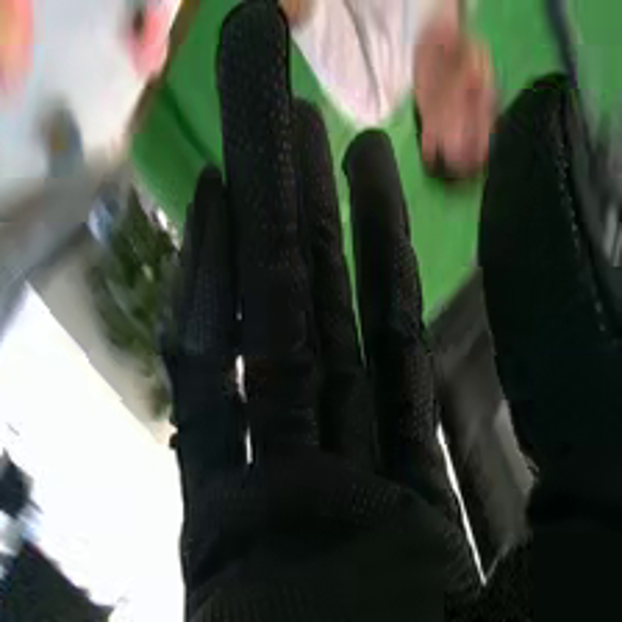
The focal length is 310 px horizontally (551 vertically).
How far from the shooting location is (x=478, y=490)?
71.14 inches

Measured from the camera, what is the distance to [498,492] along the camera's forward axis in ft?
5.711

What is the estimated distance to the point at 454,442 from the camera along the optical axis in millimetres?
1990

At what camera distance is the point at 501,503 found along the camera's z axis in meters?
1.716

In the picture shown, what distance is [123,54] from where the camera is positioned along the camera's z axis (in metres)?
0.292
